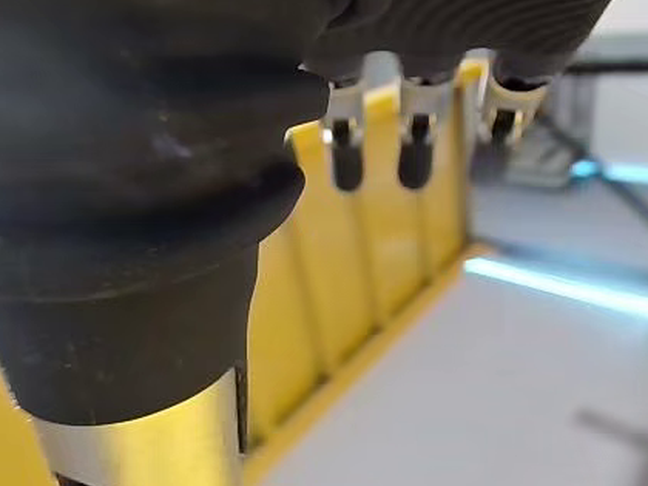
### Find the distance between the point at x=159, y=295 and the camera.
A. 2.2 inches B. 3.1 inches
B.

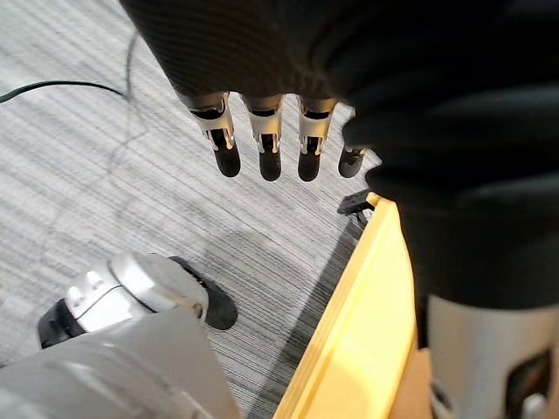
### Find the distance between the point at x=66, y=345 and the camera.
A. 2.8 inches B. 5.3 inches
B.

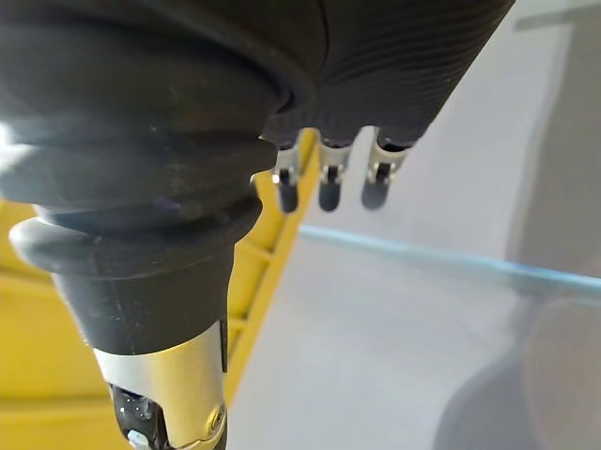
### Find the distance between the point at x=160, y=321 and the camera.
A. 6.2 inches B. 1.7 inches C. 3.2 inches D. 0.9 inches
C.

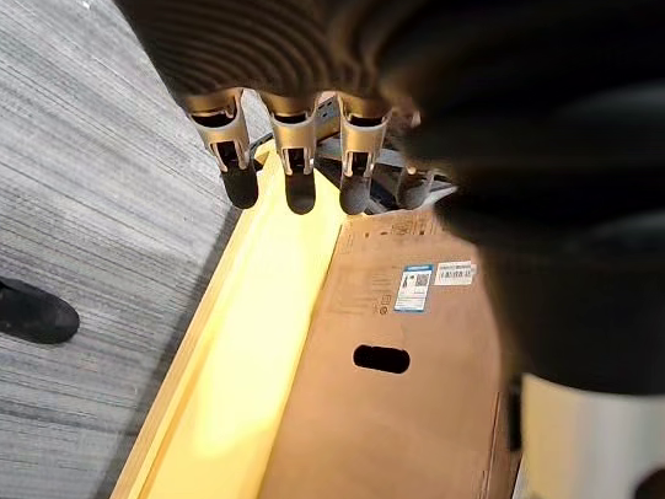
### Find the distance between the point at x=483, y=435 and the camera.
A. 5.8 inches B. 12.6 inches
B.

